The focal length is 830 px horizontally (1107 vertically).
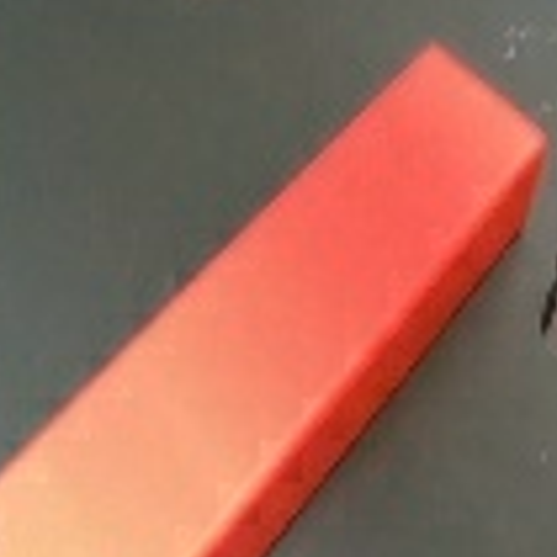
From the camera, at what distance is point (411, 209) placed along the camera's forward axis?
0.201 metres

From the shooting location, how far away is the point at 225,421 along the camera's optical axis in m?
0.174

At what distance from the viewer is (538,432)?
20.2cm

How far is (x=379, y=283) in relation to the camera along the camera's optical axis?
0.625 ft

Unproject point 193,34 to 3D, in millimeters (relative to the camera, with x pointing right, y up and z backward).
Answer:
(-27, 59, -267)

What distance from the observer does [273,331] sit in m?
0.185

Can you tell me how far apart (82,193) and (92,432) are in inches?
3.05

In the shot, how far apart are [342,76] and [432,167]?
2.41 inches

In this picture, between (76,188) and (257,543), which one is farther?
(76,188)

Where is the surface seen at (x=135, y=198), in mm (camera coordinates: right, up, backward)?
(-40, 17, -236)

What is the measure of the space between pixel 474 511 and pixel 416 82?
3.38 inches

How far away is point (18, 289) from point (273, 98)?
8.6 centimetres

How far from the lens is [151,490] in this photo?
0.548 feet

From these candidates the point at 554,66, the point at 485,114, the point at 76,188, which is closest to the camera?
the point at 485,114

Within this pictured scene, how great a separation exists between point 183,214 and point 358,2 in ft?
0.289

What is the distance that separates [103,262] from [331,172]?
65 millimetres

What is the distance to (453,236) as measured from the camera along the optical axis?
197 millimetres

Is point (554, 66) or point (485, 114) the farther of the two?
point (554, 66)

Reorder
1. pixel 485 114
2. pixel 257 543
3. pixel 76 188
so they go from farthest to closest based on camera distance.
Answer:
pixel 76 188
pixel 485 114
pixel 257 543

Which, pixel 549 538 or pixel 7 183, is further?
pixel 7 183

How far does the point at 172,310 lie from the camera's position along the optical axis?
187 millimetres

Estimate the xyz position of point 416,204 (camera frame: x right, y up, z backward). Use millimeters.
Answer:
(34, 14, -201)

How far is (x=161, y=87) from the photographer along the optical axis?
0.840 ft
